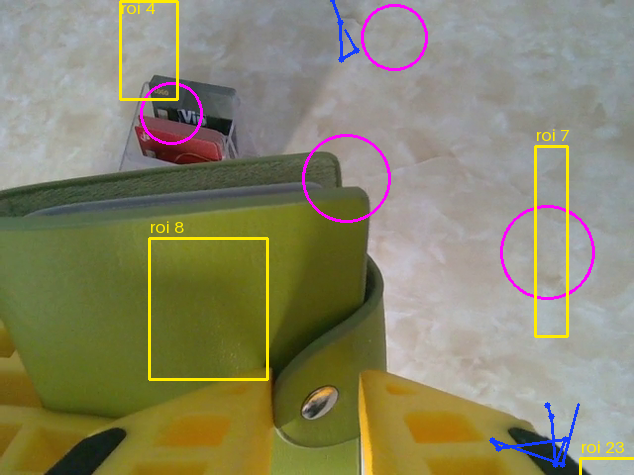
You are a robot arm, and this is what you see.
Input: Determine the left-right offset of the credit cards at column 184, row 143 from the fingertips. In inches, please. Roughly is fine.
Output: Left 4 inches
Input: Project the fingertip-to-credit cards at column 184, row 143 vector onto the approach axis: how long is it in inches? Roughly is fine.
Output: About 10 inches
